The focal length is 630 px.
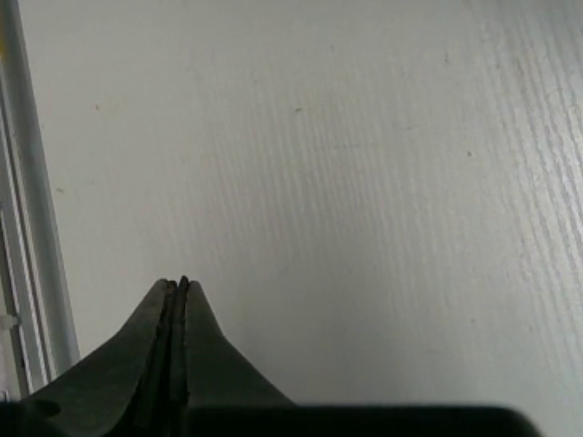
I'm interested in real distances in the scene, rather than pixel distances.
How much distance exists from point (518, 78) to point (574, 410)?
126 mm

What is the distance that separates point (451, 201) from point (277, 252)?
0.244 ft

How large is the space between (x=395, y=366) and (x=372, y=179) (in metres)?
0.077

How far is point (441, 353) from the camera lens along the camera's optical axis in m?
0.256

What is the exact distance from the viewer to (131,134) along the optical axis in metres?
0.295

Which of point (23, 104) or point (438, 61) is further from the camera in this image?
point (23, 104)

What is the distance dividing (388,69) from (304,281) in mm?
95

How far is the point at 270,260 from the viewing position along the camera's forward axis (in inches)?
10.85

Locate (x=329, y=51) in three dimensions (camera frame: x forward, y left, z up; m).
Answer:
(0.271, -0.016, 0.071)

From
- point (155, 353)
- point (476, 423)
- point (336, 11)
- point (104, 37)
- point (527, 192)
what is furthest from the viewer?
point (104, 37)

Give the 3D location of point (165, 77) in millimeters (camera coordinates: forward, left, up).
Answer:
(291, 60, 67)

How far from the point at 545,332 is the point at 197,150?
161 mm

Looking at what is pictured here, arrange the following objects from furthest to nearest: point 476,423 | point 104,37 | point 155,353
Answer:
point 104,37
point 155,353
point 476,423

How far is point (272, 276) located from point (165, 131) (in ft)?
0.279

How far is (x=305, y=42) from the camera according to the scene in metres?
0.274

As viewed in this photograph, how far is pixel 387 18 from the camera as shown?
0.868 ft

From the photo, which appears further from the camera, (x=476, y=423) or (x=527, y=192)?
(x=527, y=192)

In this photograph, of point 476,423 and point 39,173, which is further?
point 39,173

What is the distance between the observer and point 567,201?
0.246 meters

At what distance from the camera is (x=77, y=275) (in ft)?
0.989

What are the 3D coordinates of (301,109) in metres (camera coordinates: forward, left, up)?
(0.274, -0.003, 0.047)

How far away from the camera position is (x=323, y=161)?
0.270m

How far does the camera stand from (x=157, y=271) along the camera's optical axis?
0.951ft
